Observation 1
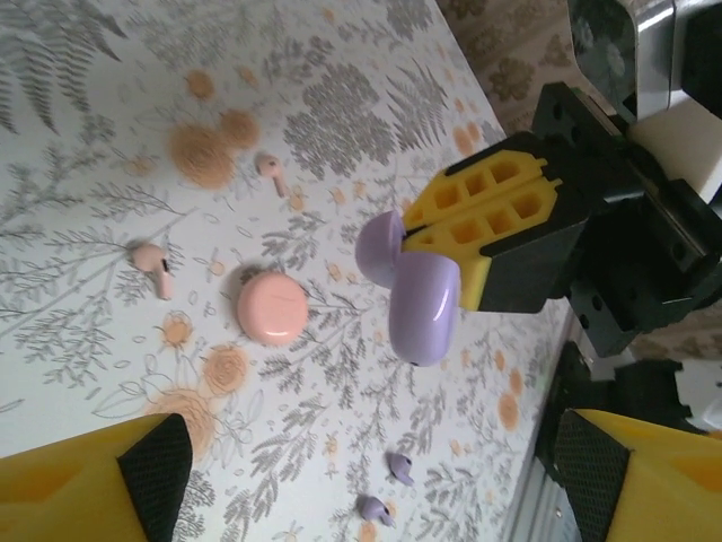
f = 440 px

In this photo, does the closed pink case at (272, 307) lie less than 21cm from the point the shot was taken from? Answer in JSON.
{"estimate": false}
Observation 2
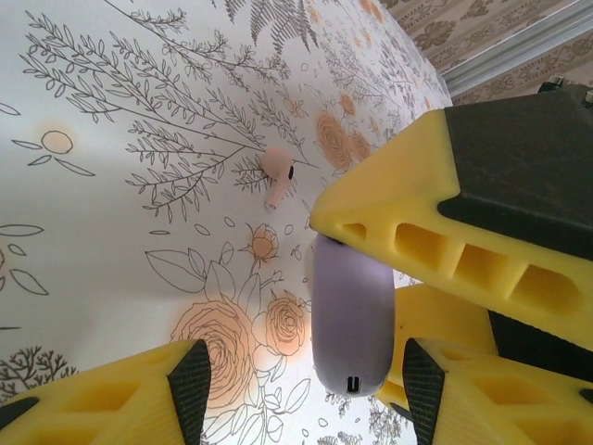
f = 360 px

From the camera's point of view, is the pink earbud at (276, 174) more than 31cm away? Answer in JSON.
{"estimate": false}
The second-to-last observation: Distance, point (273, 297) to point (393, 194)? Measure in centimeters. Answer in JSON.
{"estimate_cm": 19.6}
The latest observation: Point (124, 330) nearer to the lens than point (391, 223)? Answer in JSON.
{"estimate": false}
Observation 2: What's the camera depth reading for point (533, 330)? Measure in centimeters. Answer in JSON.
{"estimate_cm": 11.8}
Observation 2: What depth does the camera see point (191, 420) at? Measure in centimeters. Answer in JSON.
{"estimate_cm": 8.3}
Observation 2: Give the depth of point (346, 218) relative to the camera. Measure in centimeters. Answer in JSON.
{"estimate_cm": 8.2}
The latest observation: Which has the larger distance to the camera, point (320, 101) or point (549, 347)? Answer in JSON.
{"estimate": "point (320, 101)"}
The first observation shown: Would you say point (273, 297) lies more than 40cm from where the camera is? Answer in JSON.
{"estimate": false}
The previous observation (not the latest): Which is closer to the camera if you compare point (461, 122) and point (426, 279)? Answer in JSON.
{"estimate": "point (426, 279)"}
